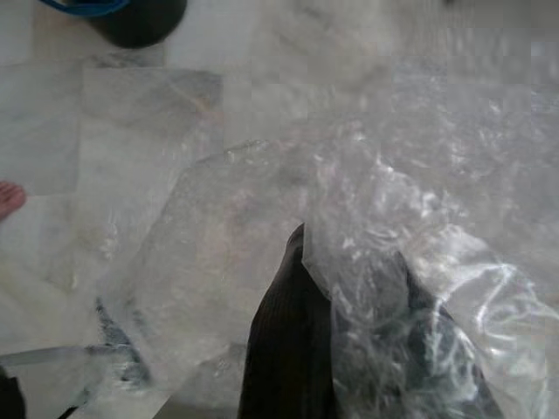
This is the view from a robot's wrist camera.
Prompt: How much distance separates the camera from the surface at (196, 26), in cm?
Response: The surface at (196, 26) sits about 78.9 centimeters away.

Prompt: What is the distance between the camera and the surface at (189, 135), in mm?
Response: About 734 millimeters from the camera.

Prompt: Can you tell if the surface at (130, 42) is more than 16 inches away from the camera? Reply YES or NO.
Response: YES

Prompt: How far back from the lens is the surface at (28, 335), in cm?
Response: Its depth is about 72.2 centimeters.

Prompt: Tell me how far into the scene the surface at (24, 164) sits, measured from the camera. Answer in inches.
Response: It's about 31.2 inches away.

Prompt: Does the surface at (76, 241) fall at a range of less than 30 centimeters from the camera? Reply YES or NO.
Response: NO

